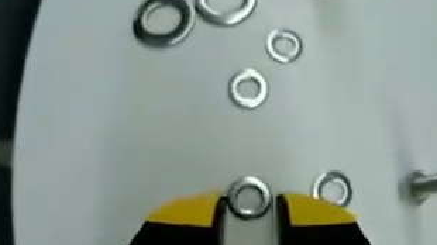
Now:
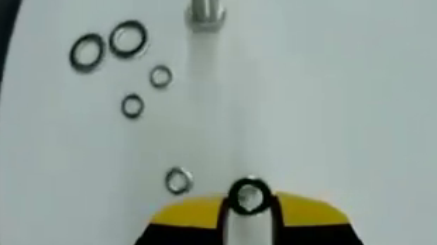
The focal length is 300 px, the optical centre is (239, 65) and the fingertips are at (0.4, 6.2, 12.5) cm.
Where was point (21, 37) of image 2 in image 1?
[47, 19]
